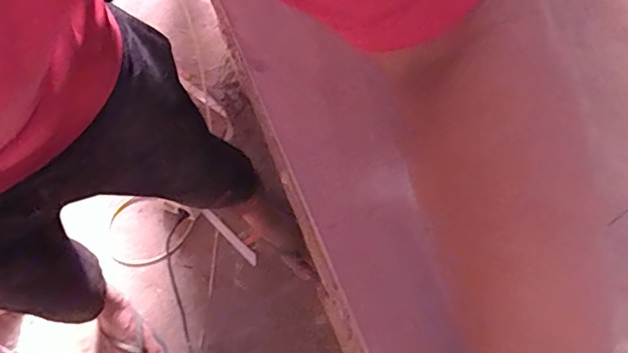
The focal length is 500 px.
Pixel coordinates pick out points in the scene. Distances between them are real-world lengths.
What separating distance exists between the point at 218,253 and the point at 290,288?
21.2 cm

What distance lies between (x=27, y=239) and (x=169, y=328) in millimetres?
645

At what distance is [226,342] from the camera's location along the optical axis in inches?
46.51

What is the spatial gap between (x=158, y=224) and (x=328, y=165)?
1.009 m

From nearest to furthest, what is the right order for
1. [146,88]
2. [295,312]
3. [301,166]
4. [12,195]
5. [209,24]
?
[301,166] < [12,195] < [146,88] < [295,312] < [209,24]

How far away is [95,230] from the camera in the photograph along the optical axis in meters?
1.357

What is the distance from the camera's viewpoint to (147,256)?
4.215 ft

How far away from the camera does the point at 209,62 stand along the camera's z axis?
4.974 ft

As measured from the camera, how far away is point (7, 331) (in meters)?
1.207

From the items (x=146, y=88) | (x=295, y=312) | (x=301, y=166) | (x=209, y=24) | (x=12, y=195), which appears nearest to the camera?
(x=301, y=166)

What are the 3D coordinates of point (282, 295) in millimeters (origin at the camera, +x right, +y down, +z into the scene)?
(-77, 290, 1215)

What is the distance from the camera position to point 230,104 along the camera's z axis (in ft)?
4.709

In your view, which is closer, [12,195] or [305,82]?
[305,82]

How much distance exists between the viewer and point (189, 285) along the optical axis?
1243mm

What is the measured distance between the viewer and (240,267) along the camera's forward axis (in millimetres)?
1259

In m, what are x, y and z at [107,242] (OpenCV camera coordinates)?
(-0.549, 0.174, 1.325)

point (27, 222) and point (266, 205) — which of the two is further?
point (266, 205)

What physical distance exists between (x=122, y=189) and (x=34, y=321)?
0.727 meters

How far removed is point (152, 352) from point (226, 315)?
0.608 feet

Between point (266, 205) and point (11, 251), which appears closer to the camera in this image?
point (11, 251)

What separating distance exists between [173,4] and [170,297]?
95.9cm

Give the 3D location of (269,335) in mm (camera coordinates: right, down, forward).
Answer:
(-106, 376, 1178)

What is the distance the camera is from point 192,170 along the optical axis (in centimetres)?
77.3
